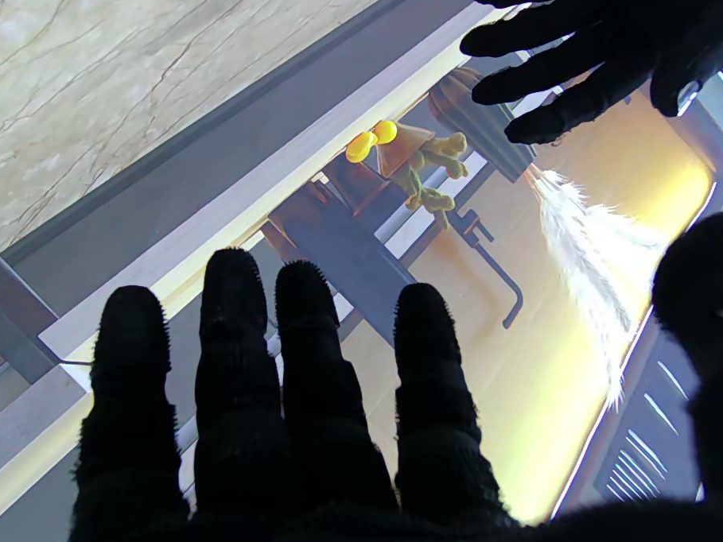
How much greater is the camera distance to point (172, 255) than to point (555, 53)?
=> Depth-wise, point (172, 255) exceeds point (555, 53) by 6.8 inches.
How far is point (386, 427) from me, looking through this camera?
=> The camera is separated from point (386, 427) by 19.4 inches.
camera to point (507, 460) distance pls
=> Measured from the camera, point (507, 460) is 21.6 inches away.
Camera-to-point (634, 159) range?
=> As far as I can tell, point (634, 159) is 31.9 inches from the camera.
